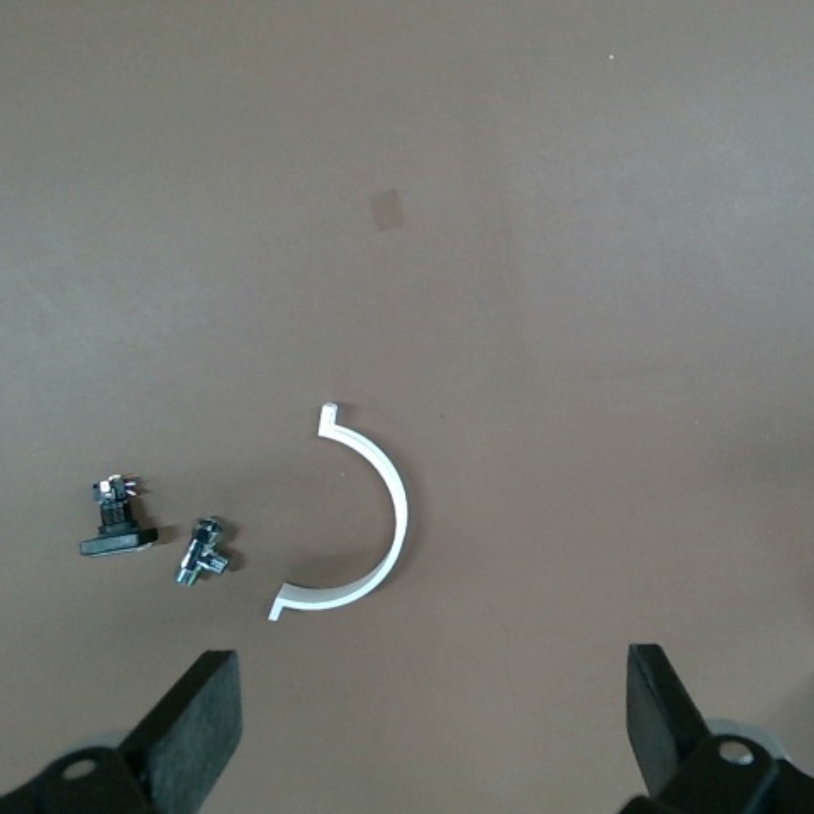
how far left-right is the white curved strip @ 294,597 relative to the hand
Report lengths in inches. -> Roughly 5.9 in left for the white curved strip @ 294,597.
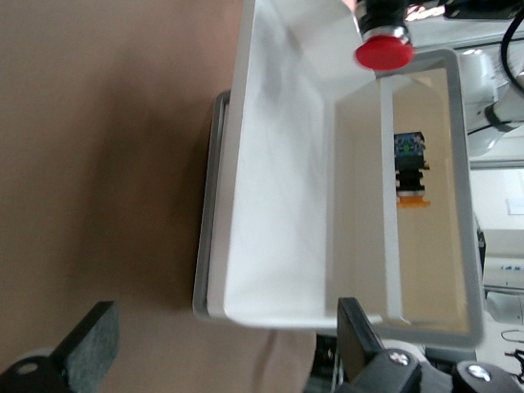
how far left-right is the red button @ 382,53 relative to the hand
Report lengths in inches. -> Roughly 4.3 in right for the red button @ 382,53.
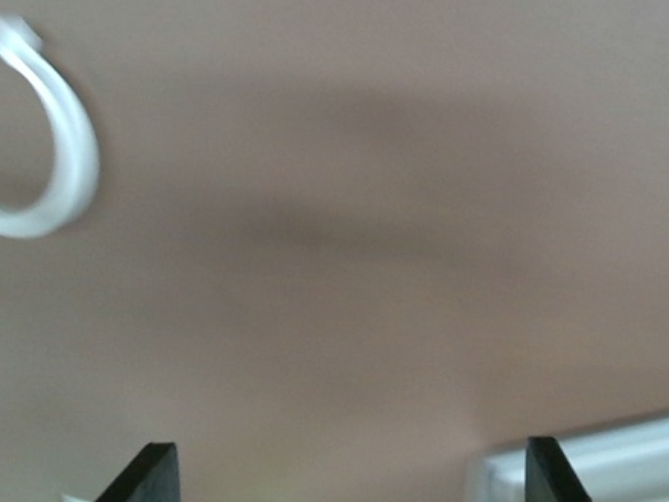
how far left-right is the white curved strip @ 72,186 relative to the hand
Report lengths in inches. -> Roughly 10.1 in left for the white curved strip @ 72,186.
